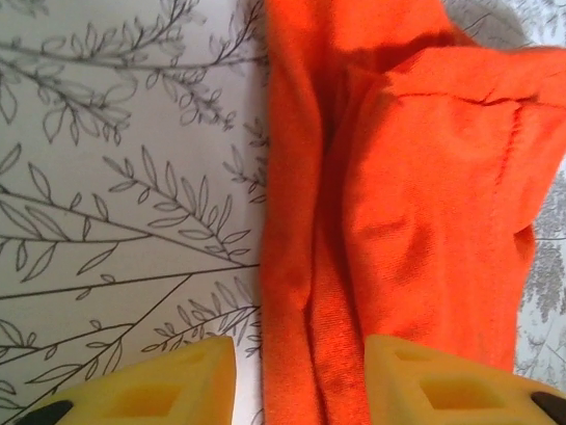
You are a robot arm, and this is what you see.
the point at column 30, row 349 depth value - 7.6 cm
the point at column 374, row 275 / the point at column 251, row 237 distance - 3.5 cm
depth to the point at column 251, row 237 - 10.7 cm
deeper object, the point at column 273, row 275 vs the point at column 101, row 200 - The point at column 273, row 275
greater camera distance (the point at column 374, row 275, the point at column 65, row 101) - The point at column 374, row 275
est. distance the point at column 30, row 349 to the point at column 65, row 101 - 4.7 cm
